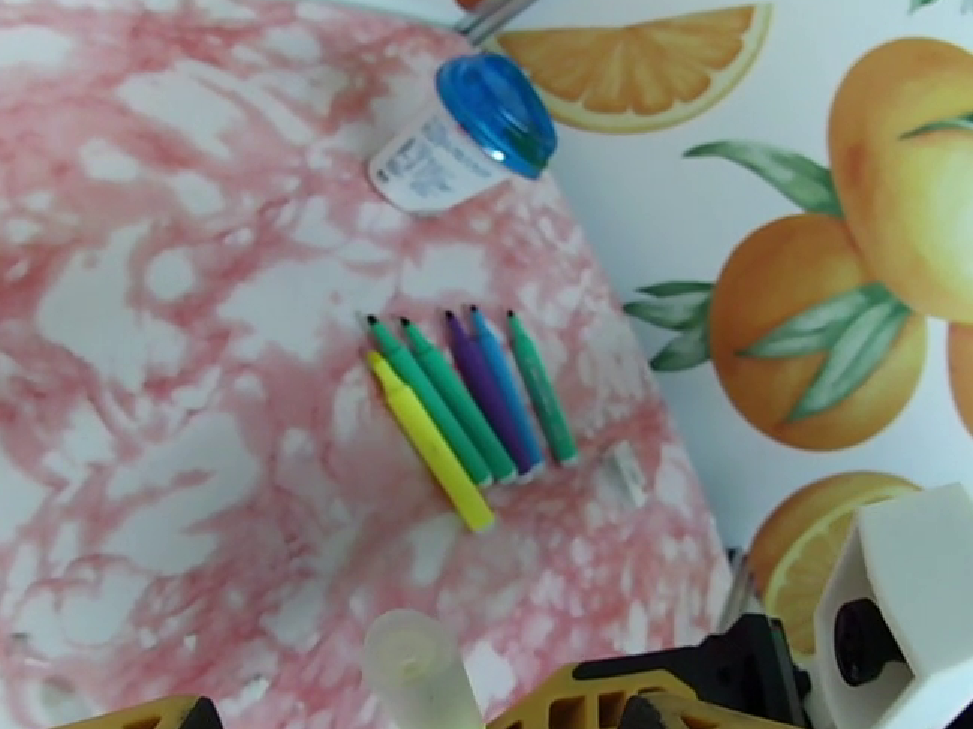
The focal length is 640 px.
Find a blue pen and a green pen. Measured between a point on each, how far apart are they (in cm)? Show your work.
Blue pen: pixel (485, 340), depth ≈ 42.9 cm
Green pen: pixel (548, 409), depth ≈ 46.2 cm
Offset in the image plane ≈ 6.8 cm
Depth offset = 46.2 - 42.9 = 3.3 cm
Straight-line distance = √(offset in the image plane² + depth offset²) = √(6.8² + 3.3²) = 7.6 cm
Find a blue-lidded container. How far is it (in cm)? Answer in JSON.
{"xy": [485, 132], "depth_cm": 34.8}
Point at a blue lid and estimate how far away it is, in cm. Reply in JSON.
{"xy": [485, 90], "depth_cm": 35.0}
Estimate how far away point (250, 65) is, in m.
0.37
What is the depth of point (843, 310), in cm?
55.4
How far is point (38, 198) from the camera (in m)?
0.24
